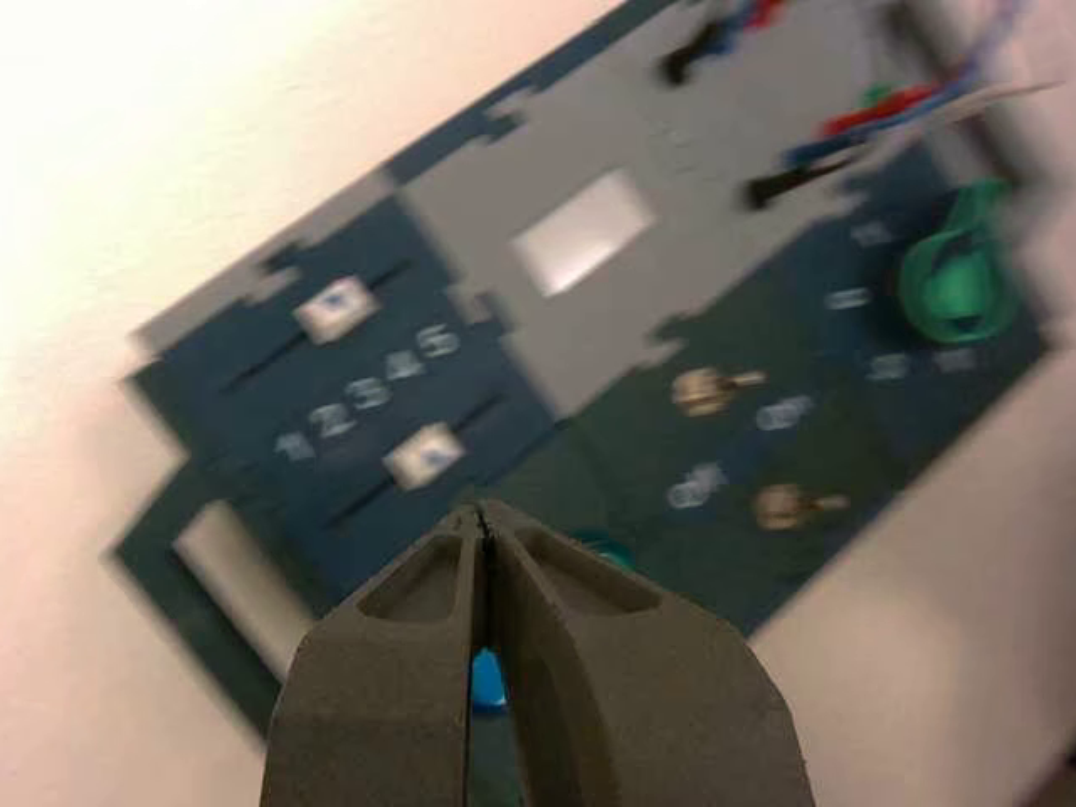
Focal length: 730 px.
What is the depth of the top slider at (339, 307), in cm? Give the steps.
True span ≈ 2.5 cm
Opposite edges: (306, 331), (368, 288)
Apparent span = √((368 - 306)² + (331 - 288)²) = 75 px
Depth = focal length × true span / apparent span = 730 × 2.5 / 75 = 24.3 cm
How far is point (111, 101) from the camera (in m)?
0.31
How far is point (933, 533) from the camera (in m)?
0.38
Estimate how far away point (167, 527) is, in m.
0.23
